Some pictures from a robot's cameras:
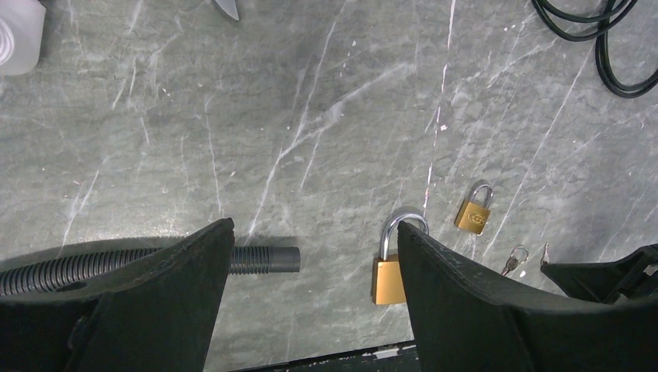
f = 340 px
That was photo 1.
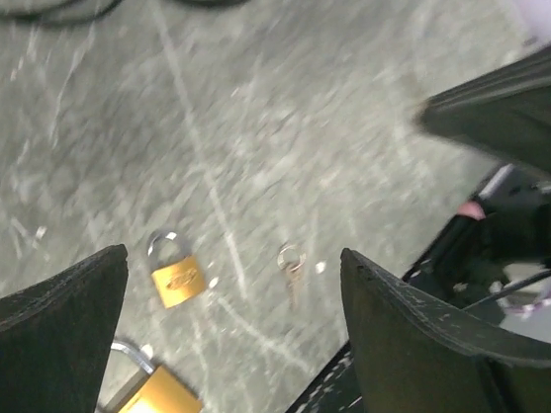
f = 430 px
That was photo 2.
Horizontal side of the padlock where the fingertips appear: right
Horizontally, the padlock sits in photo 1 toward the right.
